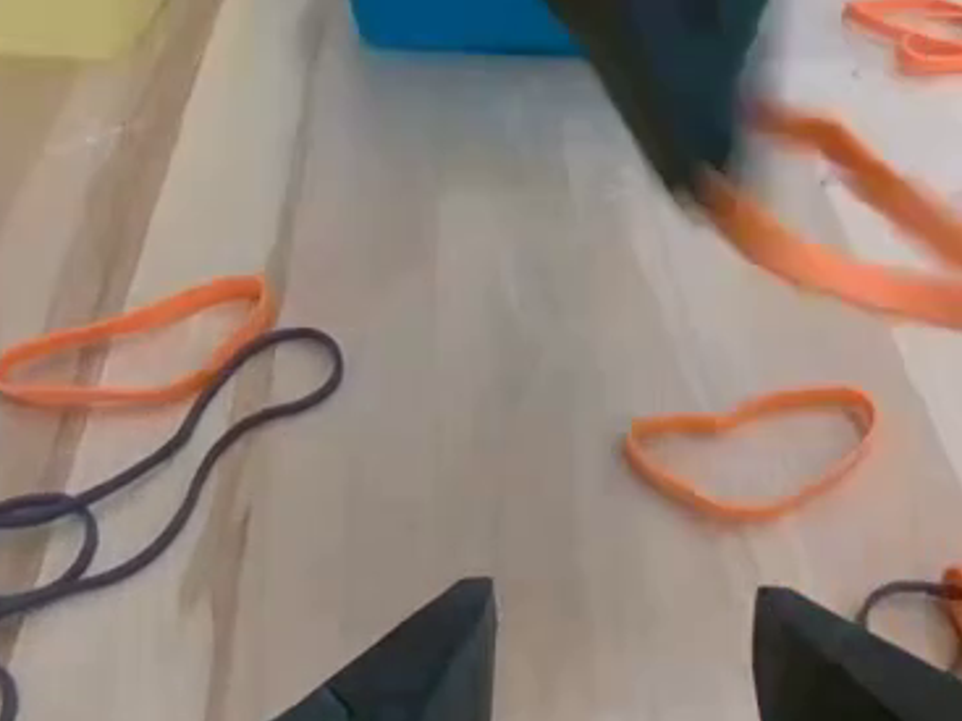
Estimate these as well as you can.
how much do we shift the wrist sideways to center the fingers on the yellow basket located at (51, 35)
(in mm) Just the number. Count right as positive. -205
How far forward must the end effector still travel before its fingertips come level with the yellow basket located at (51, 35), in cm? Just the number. 26.8
